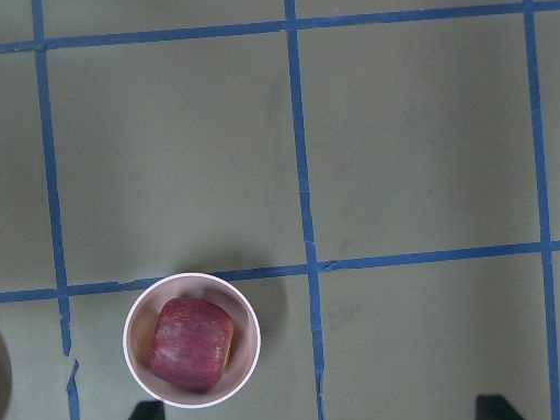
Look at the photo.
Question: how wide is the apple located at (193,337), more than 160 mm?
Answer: no

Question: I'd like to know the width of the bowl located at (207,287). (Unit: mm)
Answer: about 120 mm

